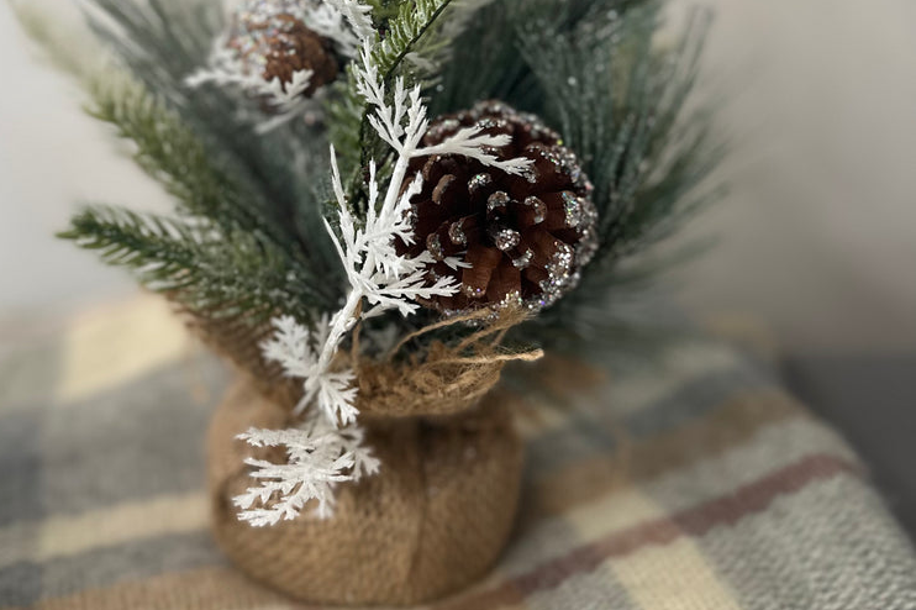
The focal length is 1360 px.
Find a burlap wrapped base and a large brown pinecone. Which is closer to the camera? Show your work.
Burlap wrapped base: pixel (380, 511), depth: about 36.3 cm
Large brown pinecone: pixel (504, 215), depth: about 31.2 cm
Compare the depths: 31.2 < 36.3
Answer: large brown pinecone
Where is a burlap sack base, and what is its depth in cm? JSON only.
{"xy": [389, 377], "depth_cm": 33.2}
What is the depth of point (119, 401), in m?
0.485
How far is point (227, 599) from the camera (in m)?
0.387
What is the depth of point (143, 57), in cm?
37.6
